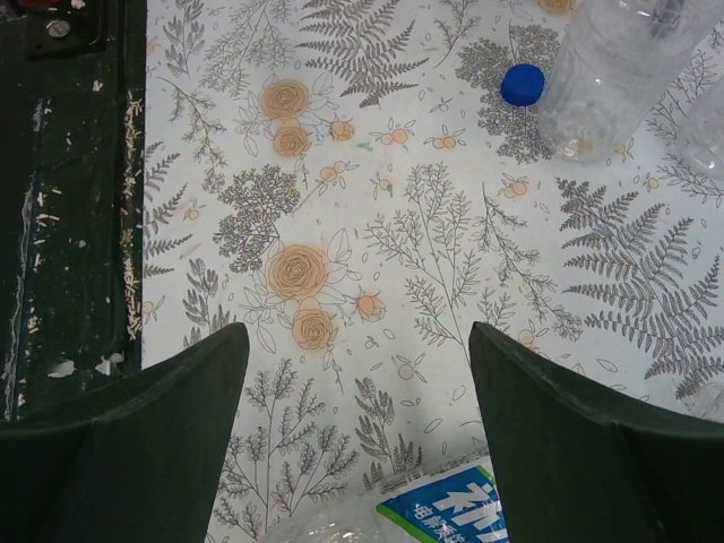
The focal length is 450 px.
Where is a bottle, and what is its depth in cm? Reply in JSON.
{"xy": [625, 48], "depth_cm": 22.6}
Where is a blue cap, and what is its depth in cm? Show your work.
Pixel: (524, 82)
Endpoints: (516, 105), (529, 64)
Span in pixels = √((529 - 516)² + (105 - 64)²) = 43 px
Actual span ≈ 3.1 cm
Depth = focal length · actual span / span in pixels = 450 · 3.1 / 43 = 32.4 cm
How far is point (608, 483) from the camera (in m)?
0.066
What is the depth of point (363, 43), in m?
0.364
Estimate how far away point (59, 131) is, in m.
0.361
